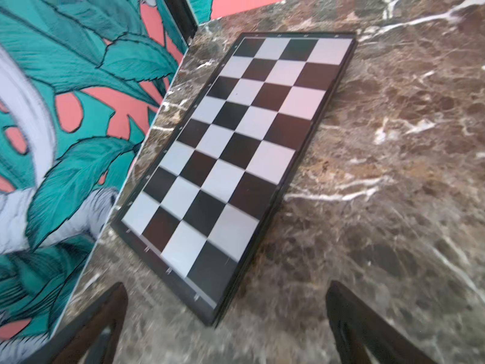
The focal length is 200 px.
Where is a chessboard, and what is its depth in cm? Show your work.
Pixel: (235, 150)
Endpoints: (162, 279), (287, 32)
Size in pixels = √((287 − 162)² + (279 − 32)²) = 277 px
True size ≈ 27.6 cm
Depth = focal length × true size / size in pixels = 200 × 27.6 / 277 = 19.9 cm
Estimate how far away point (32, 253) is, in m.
0.247
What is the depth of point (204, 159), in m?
0.208
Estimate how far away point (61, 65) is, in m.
0.254
